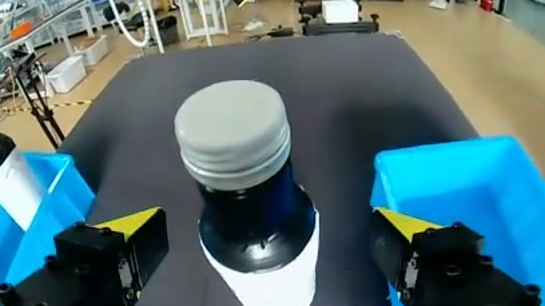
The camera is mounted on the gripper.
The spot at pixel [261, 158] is 18.6 centimetres above the table.
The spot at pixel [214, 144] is 19.3 centimetres above the table.
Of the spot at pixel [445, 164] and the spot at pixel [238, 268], the spot at pixel [238, 268] is higher.
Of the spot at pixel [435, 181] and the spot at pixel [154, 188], the spot at pixel [154, 188] is lower.
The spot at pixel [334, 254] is 0.0 centimetres above the table.
